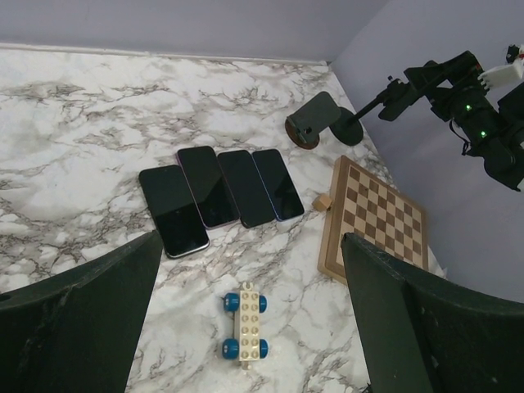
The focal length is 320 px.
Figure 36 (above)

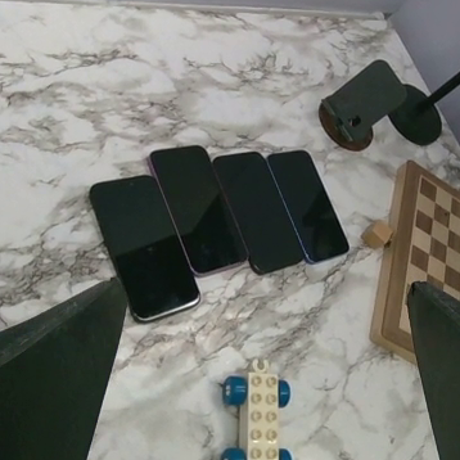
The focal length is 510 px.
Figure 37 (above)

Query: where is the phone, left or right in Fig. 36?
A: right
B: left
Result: B
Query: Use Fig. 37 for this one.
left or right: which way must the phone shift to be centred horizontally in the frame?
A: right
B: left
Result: A
